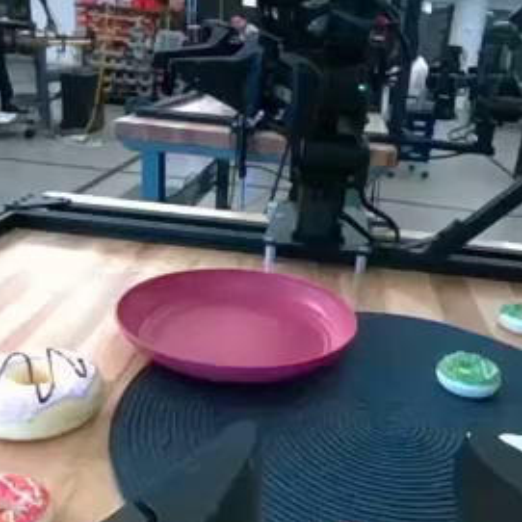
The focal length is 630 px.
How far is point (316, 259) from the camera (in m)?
0.770
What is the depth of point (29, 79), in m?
4.689
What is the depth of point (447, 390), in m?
0.506
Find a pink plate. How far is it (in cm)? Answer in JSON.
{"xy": [251, 326], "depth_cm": 56.1}
